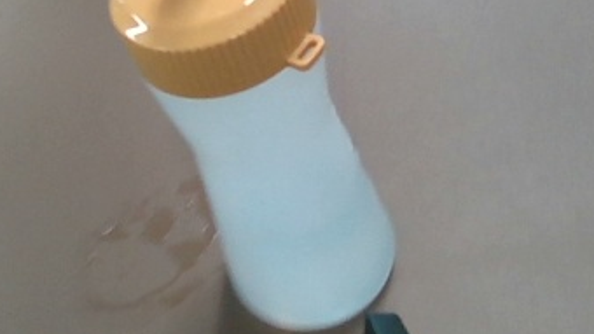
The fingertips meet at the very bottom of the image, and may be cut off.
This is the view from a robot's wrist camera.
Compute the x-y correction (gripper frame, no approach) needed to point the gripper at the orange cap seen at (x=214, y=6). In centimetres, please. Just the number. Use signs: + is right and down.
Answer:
(+1.0, -7.7)
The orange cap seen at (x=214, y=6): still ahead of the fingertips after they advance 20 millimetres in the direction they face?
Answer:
Nope
